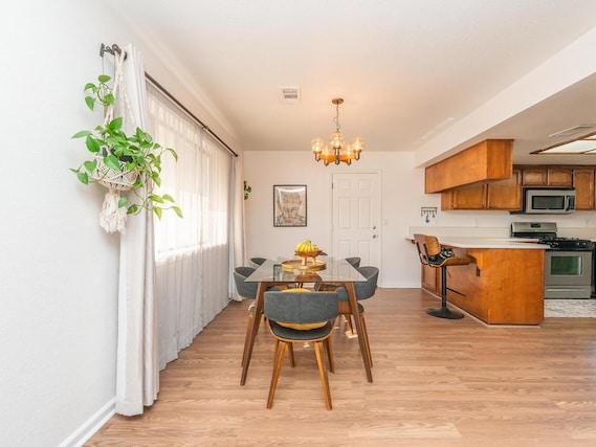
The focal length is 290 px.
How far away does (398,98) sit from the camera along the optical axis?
9.89ft

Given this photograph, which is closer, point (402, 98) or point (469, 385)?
point (469, 385)

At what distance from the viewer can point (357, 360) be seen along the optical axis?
8.09ft

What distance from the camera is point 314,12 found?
1.79m

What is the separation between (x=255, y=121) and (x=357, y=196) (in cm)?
235

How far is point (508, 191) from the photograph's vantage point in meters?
4.79

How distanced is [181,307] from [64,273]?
133cm

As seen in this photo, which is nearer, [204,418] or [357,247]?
[204,418]

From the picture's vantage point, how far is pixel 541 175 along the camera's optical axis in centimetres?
488

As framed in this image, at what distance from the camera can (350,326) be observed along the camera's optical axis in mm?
2836

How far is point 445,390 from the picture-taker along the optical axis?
2.02 meters

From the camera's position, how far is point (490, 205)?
477 cm

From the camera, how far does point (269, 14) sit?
6.01ft

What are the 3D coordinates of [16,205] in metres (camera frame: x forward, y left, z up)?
(1.26, 1.16, 0.07)

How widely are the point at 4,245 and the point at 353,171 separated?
4698mm

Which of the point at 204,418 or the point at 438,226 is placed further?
the point at 438,226

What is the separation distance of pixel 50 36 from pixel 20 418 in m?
1.70

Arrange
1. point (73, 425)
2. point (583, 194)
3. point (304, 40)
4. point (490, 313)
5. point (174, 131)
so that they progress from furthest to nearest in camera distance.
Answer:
1. point (583, 194)
2. point (490, 313)
3. point (174, 131)
4. point (304, 40)
5. point (73, 425)

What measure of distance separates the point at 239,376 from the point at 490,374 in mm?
1974

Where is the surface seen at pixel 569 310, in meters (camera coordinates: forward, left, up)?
(3.83, -3.74, -1.20)

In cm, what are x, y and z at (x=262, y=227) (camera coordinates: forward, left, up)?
(532, 63, -8)

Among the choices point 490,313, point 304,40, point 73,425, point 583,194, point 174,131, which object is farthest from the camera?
point 583,194

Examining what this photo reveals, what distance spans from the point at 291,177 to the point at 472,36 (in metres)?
3.60
